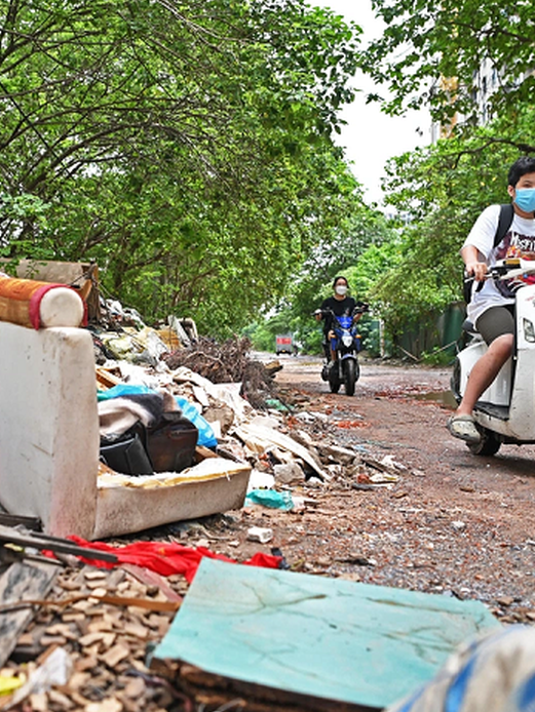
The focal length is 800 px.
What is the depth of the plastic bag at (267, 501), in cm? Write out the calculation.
Edges: (246, 497), (294, 503)
Real size ≈ 26.5 cm
Apparent size = √((294 − 246)² + (503 − 497)²) = 48 px
Distance from the camera = focal length × real size ÷ apparent size = 800 × 26.5 ÷ 48 = 441.7 cm
